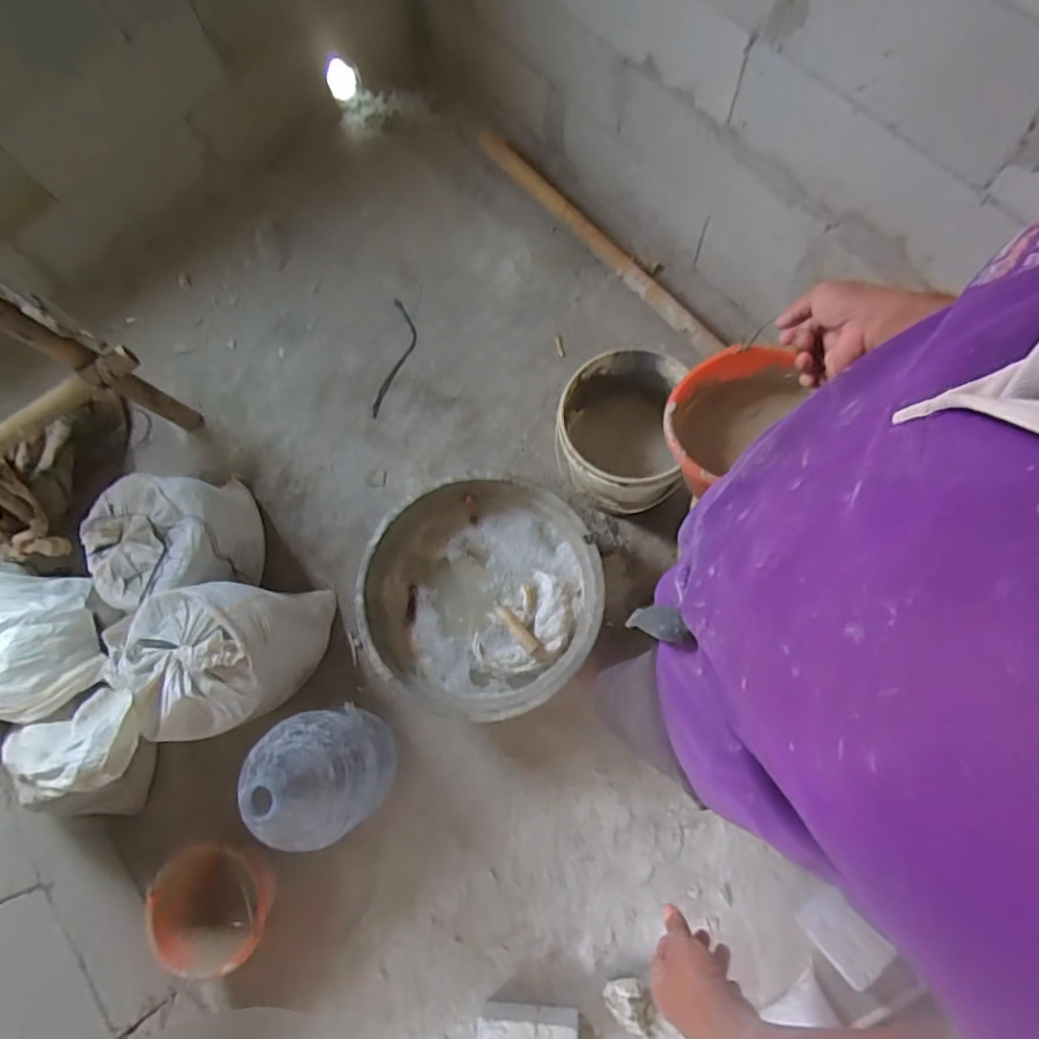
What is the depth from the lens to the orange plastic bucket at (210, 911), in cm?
112.7
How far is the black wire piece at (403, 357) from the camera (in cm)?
159.7
